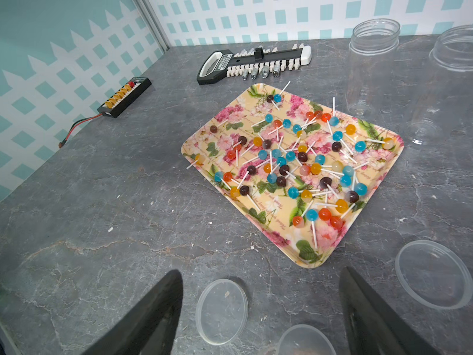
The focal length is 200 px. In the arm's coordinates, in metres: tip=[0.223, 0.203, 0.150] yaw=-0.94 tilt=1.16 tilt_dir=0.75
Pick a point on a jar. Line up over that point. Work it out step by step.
Jar: pixel (465, 54)
Spot straight below the gripper: (293, 317)
Gap right in the picture: about 0.196 m
Gap up in the picture: about 0.184 m
Picture right, in the arm's axes = (cos(yaw), sin(yaw)) = (cos(-0.94), sin(-0.94)) = (0.590, -0.808)
Picture up, in the arm's axes = (-sin(yaw), cos(yaw)) = (0.808, 0.590)
Move = gap right * picture right + gap up * picture up = 0.196 * (0.590, -0.808) + 0.184 * (0.808, 0.590) = (0.264, -0.050) m
Goal = tip + move = (0.223, 0.203) + (0.264, -0.050) = (0.487, 0.153) m
Distance to move = sqrt(0.264^2 + (-0.050)^2) = 0.269 m
Lined up to begin with (within 0.02 m)? 0.269 >= 0.02, so no
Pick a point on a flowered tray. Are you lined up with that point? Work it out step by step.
Flowered tray: pixel (248, 109)
Spot straight below the gripper: (293, 317)
Gap right in the picture: about -0.057 m
Gap up in the picture: about 0.323 m
Picture right, in the arm's axes = (cos(yaw), sin(yaw)) = (cos(-0.94), sin(-0.94)) = (0.590, -0.808)
Picture up, in the arm's axes = (-sin(yaw), cos(yaw)) = (0.808, 0.590)
Move = gap right * picture right + gap up * picture up = -0.057 * (0.590, -0.808) + 0.323 * (0.808, 0.590) = (0.227, 0.237) m
Goal = tip + move = (0.223, 0.203) + (0.227, 0.237) = (0.450, 0.440) m
Distance to move = sqrt(0.227^2 + 0.237^2) = 0.328 m
Lined up (within 0.02 m)? 0.328 >= 0.02, so no
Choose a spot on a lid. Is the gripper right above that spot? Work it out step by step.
Lid: pixel (433, 274)
Spot straight below the gripper: (293, 317)
Gap right in the picture: about 0.137 m
Gap up in the picture: about 0.030 m
Picture right, in the arm's axes = (cos(yaw), sin(yaw)) = (cos(-0.94), sin(-0.94)) = (0.590, -0.808)
Picture up, in the arm's axes = (-sin(yaw), cos(yaw)) = (0.808, 0.590)
Move = gap right * picture right + gap up * picture up = 0.137 * (0.590, -0.808) + 0.030 * (0.808, 0.590) = (0.105, -0.093) m
Goal = tip + move = (0.223, 0.203) + (0.105, -0.093) = (0.328, 0.110) m
Distance to move = sqrt(0.105^2 + (-0.093)^2) = 0.140 m
Lined up (within 0.02 m)? 0.140 >= 0.02, so no
